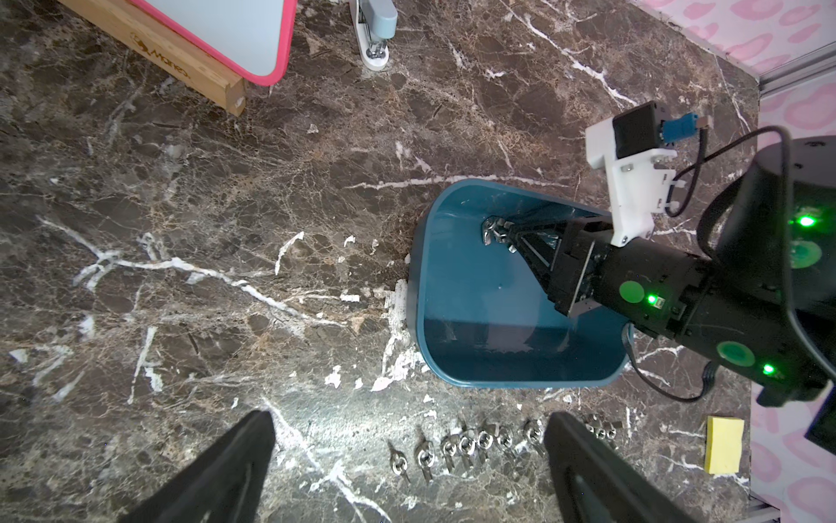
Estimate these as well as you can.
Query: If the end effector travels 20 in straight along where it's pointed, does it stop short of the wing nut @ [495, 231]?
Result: no
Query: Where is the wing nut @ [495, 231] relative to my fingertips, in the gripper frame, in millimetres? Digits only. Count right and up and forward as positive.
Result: [+95, -30, +237]
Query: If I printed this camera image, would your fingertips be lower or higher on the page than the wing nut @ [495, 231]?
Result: lower
